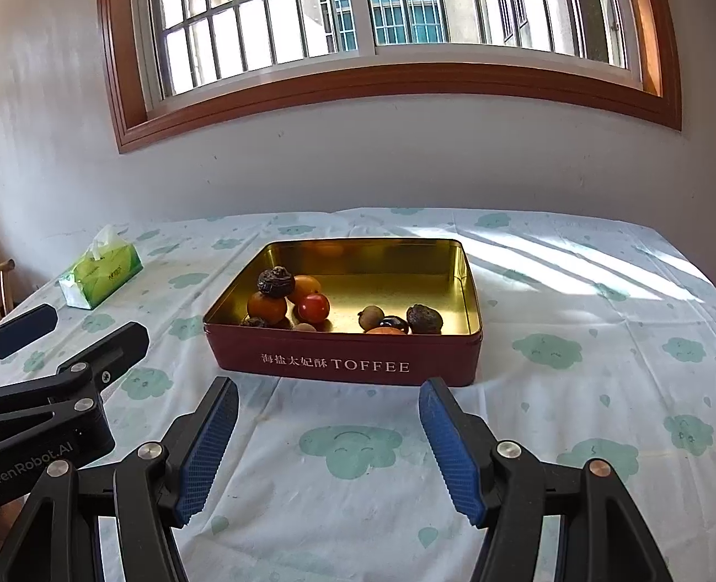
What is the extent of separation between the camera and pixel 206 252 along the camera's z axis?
0.538 m

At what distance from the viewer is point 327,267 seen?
1.384ft

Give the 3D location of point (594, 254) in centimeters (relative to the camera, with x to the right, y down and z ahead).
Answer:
(36.2, -5.7, 42.5)

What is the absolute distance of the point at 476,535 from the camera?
150mm

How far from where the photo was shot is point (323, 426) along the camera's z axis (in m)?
0.234

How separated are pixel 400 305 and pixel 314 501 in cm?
22.3

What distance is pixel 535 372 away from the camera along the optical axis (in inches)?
10.05

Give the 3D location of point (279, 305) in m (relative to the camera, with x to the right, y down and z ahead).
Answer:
(-0.079, 0.015, 0.338)

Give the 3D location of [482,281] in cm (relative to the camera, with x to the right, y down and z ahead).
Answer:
(14.9, -1.1, 38.7)

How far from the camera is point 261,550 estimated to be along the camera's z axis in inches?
5.92

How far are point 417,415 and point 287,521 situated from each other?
11.8 centimetres

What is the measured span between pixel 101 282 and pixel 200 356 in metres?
0.277

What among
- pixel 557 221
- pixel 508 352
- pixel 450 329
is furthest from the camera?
pixel 557 221

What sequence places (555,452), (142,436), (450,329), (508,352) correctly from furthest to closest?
(450,329)
(508,352)
(142,436)
(555,452)

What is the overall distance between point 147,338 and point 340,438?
0.483 feet

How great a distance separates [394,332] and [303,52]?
35.27 inches

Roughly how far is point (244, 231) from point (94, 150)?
2.608 ft

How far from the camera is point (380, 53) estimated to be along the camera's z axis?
64.9 centimetres

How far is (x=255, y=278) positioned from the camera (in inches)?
15.03

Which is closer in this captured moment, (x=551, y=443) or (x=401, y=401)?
(x=551, y=443)

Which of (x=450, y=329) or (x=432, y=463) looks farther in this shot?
(x=450, y=329)

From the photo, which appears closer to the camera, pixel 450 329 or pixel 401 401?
pixel 401 401

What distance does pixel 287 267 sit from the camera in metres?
0.428
